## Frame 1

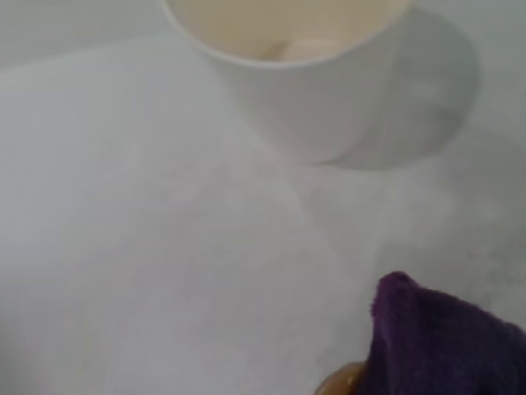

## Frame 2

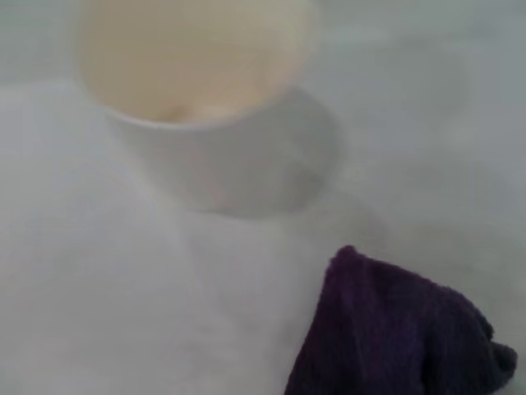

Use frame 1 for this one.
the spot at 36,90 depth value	273 mm
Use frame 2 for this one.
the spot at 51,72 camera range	272 mm
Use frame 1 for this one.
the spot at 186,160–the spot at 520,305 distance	131 mm
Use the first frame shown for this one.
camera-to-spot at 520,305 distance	203 mm
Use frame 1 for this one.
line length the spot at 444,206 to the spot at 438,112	36 mm
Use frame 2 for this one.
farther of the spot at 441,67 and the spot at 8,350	The spot at 441,67
